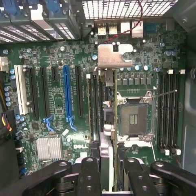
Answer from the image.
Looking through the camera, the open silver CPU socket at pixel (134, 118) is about 292 millimetres away.
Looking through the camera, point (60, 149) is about 294 millimetres away.
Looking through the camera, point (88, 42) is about 275 millimetres away.
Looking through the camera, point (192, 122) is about 268 millimetres away.
